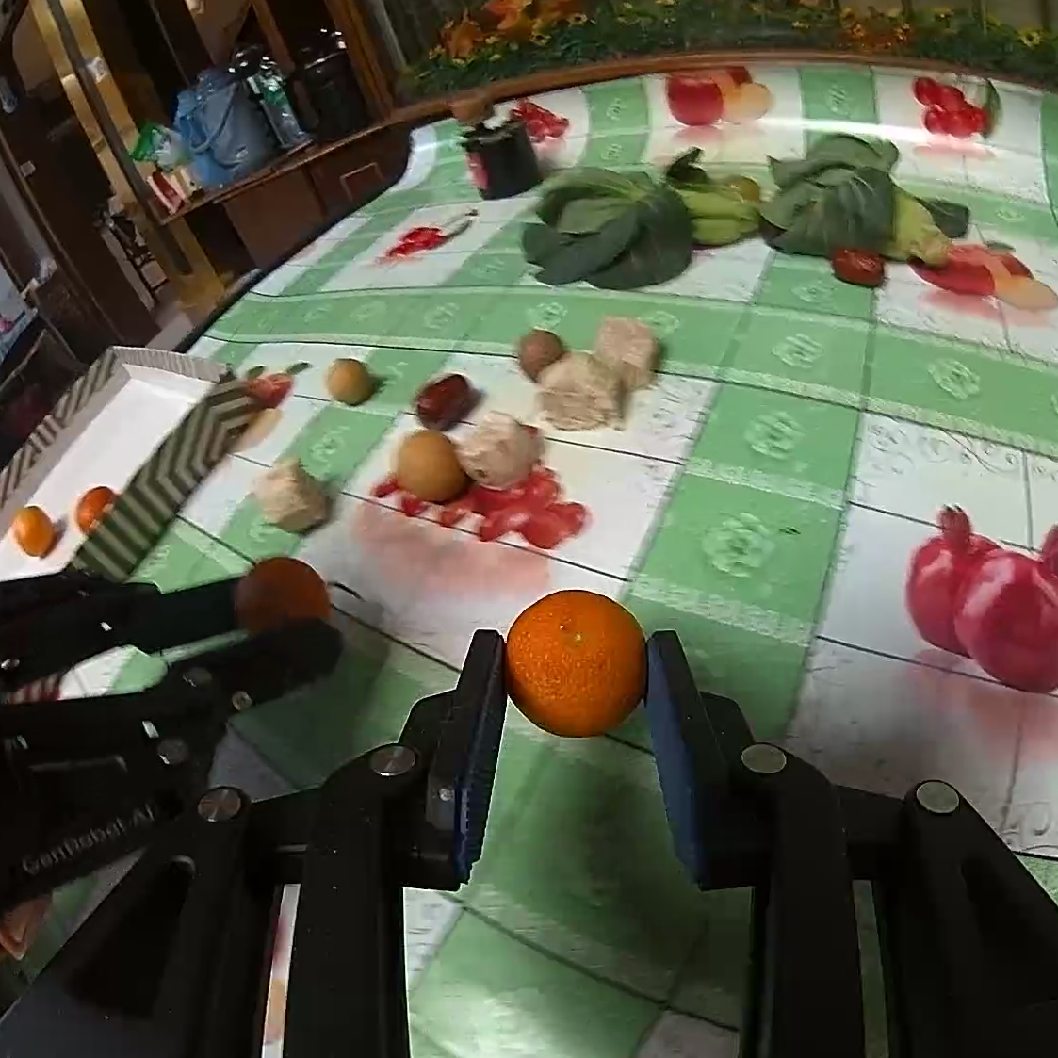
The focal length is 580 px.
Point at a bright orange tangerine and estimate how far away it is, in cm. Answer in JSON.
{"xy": [577, 663], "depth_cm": 10.8}
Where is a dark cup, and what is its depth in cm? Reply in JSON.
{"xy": [501, 159], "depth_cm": 40.8}
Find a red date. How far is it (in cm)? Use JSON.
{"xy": [443, 399], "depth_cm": 23.7}
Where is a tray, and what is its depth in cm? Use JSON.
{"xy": [118, 428], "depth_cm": 34.8}
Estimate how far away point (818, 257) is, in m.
0.272
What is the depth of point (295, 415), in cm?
29.5
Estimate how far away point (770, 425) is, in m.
0.204
